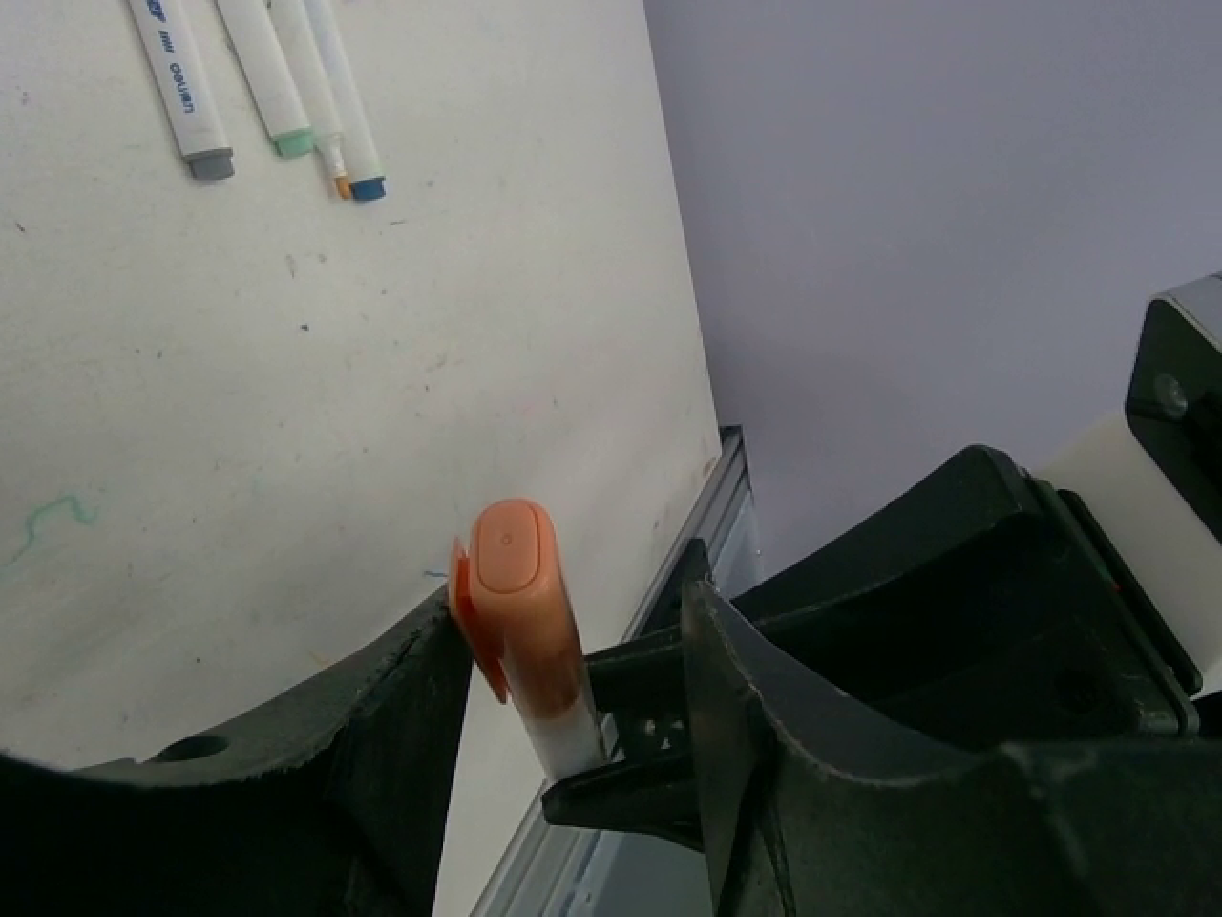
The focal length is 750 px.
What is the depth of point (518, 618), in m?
0.110
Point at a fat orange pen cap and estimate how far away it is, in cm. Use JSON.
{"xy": [510, 610], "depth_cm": 10.9}
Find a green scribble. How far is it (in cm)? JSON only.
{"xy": [83, 516], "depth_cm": 18.0}
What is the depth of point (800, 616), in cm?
17.3
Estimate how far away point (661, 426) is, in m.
0.570
